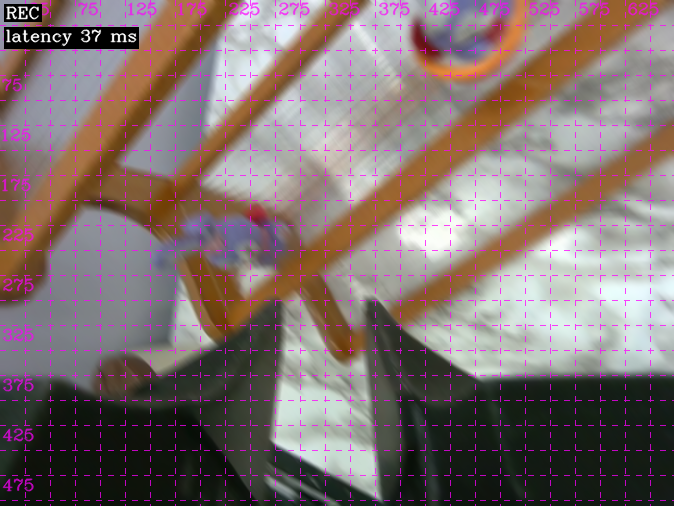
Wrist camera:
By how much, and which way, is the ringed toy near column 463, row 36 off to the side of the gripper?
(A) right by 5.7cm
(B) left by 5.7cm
(A) right by 5.7cm
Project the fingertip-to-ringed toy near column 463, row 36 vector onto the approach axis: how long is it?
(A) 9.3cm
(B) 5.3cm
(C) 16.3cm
(A) 9.3cm
